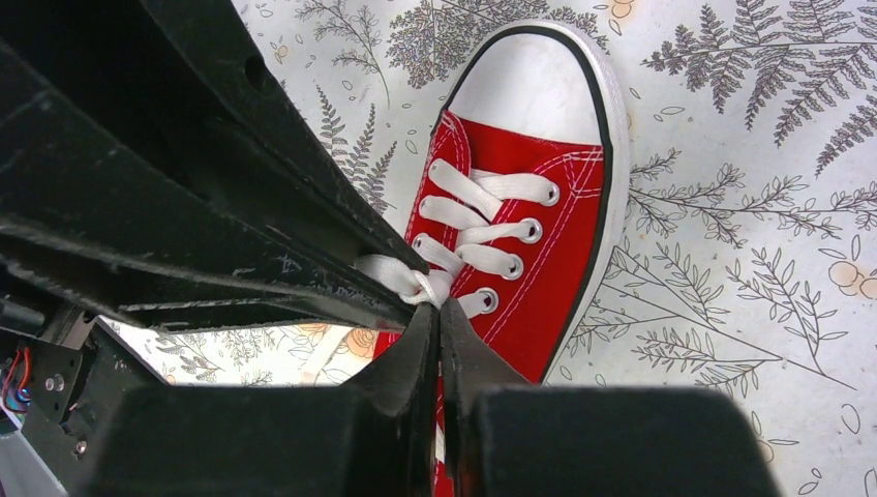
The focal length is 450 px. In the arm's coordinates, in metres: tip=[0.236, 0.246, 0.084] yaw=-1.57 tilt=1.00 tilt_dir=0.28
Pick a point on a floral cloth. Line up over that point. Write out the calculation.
Floral cloth: pixel (732, 311)
Spot straight below the gripper: (505, 300)
Gap right in the picture ≈ 0.096 m
Gap up in the picture ≈ -0.004 m
Picture right, in the arm's axes = (cos(yaw), sin(yaw)) = (cos(-1.57), sin(-1.57)) = (0.001, -1.000)
Picture up, in the arm's axes = (-sin(yaw), cos(yaw)) = (1.000, 0.001)
Move = gap right × picture right + gap up × picture up = 0.096 × (0.001, -1.000) + (-0.004) × (1.000, 0.001) = (-0.004, -0.096) m
Target = tip + move = (0.236, 0.246) + (-0.004, -0.096) = (0.232, 0.150) m
Length of the move = √((-0.004)² + (-0.096)²) = 0.096 m
Lined up already (within 0.02 m)? 0.096 ≥ 0.02, so no
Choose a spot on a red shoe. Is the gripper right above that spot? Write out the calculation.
Red shoe: pixel (516, 223)
Spot straight below the gripper: (505, 300)
Gap right in the picture ≈ 0.018 m
Gap up in the picture ≈ 0.031 m
Picture right, in the arm's axes = (cos(yaw), sin(yaw)) = (cos(-1.57), sin(-1.57)) = (0.001, -1.000)
Picture up, in the arm's axes = (-sin(yaw), cos(yaw)) = (1.000, 0.001)
Move = gap right × picture right + gap up × picture up = 0.018 × (0.001, -1.000) + 0.031 × (1.000, 0.001) = (0.031, -0.018) m
Target = tip + move = (0.236, 0.246) + (0.031, -0.018) = (0.267, 0.228) m
Length of the move = √(0.031² + (-0.018)²) = 0.036 m
Lined up (within 0.02 m)? 0.036 ≥ 0.02, so no
